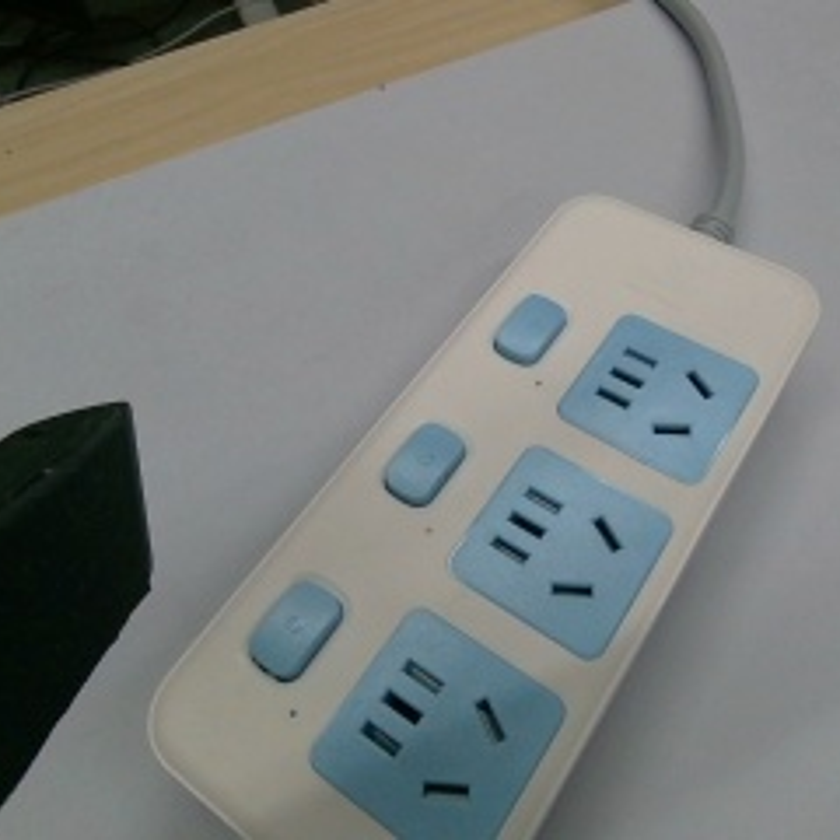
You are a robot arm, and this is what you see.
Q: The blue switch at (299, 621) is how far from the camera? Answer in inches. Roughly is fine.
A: From the viewpoint of this photo, the blue switch at (299, 621) is 6 inches away.
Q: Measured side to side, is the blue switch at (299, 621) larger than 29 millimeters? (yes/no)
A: No.
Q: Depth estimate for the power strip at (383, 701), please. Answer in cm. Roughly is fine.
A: From the viewpoint of this photo, the power strip at (383, 701) is 13 centimeters away.
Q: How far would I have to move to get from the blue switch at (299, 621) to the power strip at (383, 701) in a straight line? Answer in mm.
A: The distance from the blue switch at (299, 621) to the power strip at (383, 701) is 22 millimeters.
